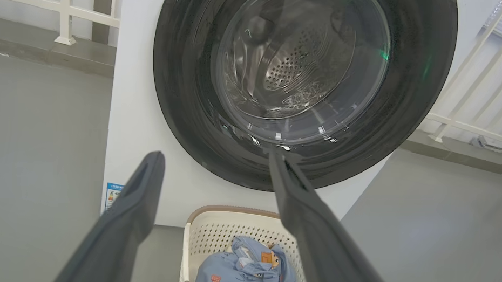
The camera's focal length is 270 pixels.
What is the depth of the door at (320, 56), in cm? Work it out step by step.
True span: about 46.0 cm
Opposite edges: (153, 56), (452, 56)
Span in the image = 452 - 153 = 299 px
Depth = focal length * true span / span in the image = 270 * 46.0 / 299 = 41.5 cm
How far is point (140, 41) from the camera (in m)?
0.394
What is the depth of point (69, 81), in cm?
104.0
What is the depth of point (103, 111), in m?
0.932
